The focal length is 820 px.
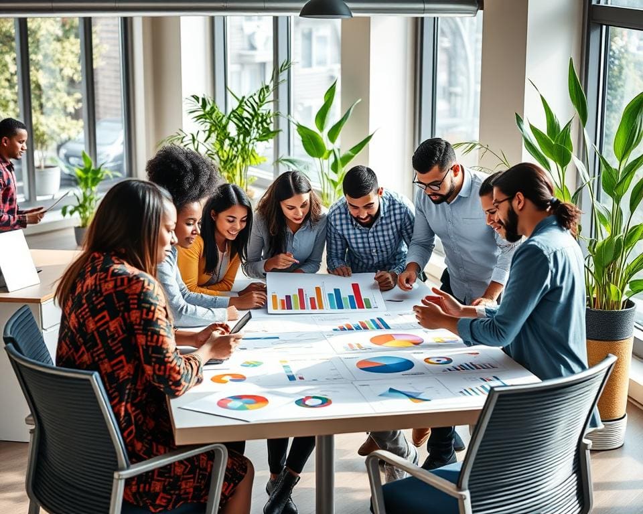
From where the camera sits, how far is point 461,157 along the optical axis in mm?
6023

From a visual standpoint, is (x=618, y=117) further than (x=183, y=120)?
No

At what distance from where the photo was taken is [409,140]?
6.47 metres

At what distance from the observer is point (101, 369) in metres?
2.22

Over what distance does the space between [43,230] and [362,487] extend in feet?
18.5

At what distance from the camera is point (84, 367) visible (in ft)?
7.32

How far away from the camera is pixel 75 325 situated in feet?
7.29

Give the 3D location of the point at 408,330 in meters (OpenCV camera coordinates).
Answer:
(0.32, 0.27, 3.04)

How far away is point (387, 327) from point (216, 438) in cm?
106

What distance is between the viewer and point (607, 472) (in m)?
3.62

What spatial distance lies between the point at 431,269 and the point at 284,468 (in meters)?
3.10

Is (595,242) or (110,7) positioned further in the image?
(110,7)

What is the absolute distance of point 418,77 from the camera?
20.8ft

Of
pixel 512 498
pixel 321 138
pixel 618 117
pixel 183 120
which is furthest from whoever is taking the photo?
pixel 183 120

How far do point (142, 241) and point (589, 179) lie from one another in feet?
7.57

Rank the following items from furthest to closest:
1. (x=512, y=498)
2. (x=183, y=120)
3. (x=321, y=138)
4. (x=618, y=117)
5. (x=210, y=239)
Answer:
(x=183, y=120) > (x=321, y=138) > (x=618, y=117) > (x=210, y=239) > (x=512, y=498)

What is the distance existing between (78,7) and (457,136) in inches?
111

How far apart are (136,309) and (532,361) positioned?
1276 mm

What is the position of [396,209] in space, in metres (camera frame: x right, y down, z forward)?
(0.36, -0.23, 3.94)

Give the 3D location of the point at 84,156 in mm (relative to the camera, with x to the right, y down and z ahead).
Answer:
(-2263, -961, 7809)

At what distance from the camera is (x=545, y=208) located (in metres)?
2.71

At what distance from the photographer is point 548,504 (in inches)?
87.2
